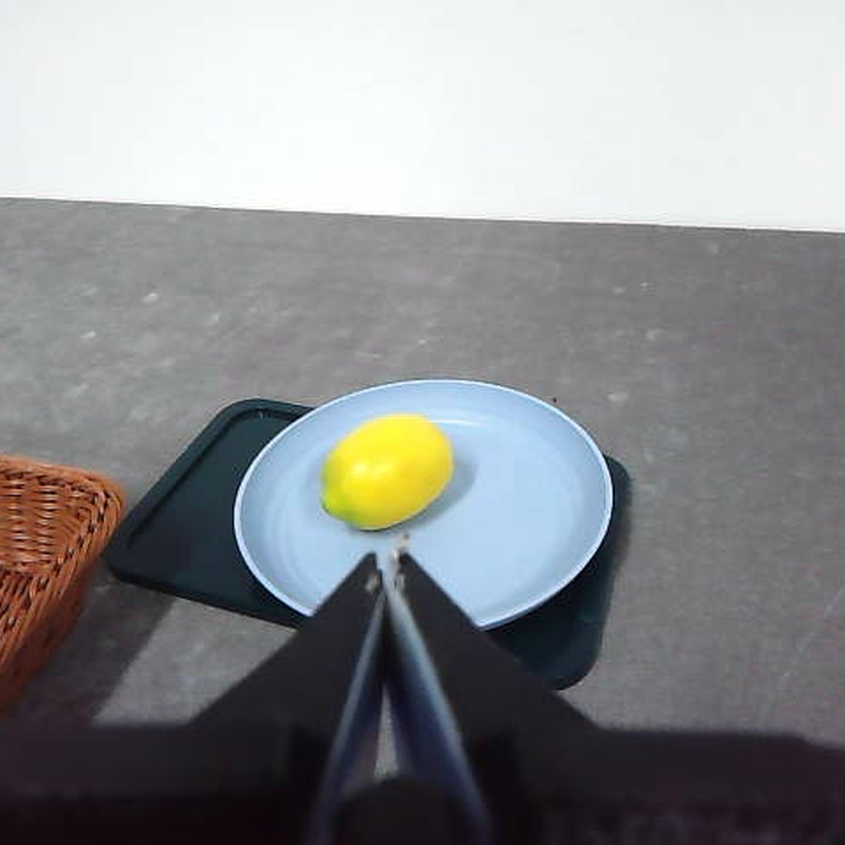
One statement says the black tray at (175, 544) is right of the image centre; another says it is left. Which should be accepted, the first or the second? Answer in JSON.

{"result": "the second"}

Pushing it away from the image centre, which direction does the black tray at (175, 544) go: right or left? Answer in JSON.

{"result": "left"}

